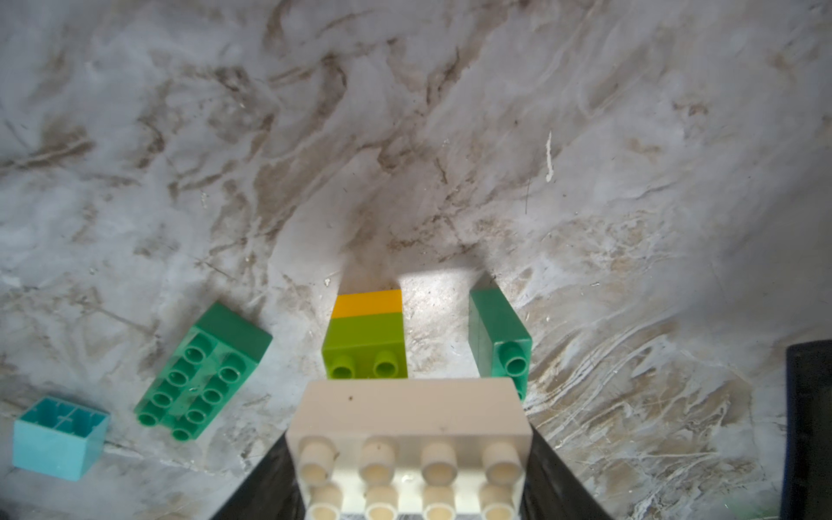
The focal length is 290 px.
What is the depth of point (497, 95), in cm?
11.2
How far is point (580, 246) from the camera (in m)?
0.14
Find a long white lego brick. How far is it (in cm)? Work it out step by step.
Pixel: (397, 446)
Endpoints: (289, 448), (529, 448)
Size in pixels = 529 − 289 = 240 px
True size ≈ 6.2 cm
Distance from the camera = focal length × true size ÷ size in pixels = 290 × 6.2 ÷ 240 = 7.5 cm
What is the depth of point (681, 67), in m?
0.11
